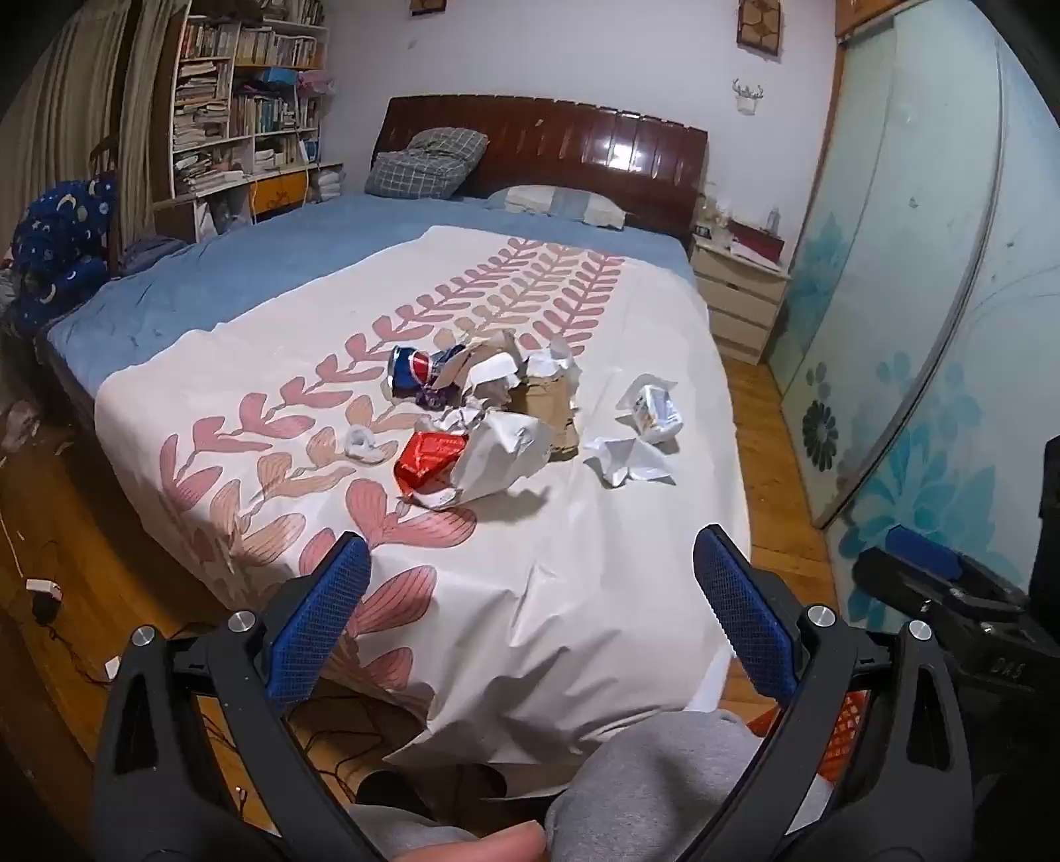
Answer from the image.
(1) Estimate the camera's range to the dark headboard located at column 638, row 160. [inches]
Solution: about 64.9 inches
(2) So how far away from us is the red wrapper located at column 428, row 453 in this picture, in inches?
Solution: about 11.8 inches
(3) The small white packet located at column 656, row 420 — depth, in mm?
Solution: about 420 millimetres
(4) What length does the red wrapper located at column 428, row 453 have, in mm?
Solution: about 56 millimetres
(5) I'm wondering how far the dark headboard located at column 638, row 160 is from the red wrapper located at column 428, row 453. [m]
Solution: about 1.982 metres
